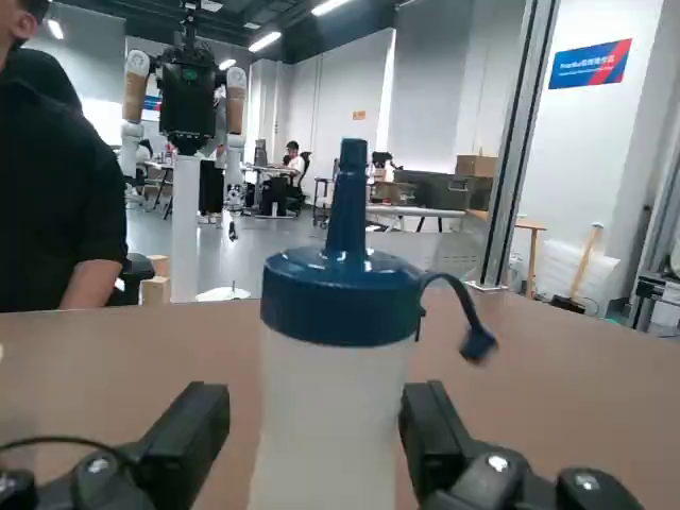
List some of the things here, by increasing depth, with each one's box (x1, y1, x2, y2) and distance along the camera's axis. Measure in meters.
1. black office chair: [12, 49, 155, 306], 0.964 m
2. cardboard box: [141, 276, 171, 306], 1.762 m
3. white desk: [367, 204, 466, 233], 2.363 m
4. cardboard box: [372, 182, 415, 205], 2.539 m
5. cardboard box: [455, 155, 497, 177], 2.838 m
6. blue wall sign: [549, 38, 632, 89], 3.007 m
7. white desk: [243, 165, 296, 219], 6.177 m
8. black office chair: [287, 152, 312, 216], 6.336 m

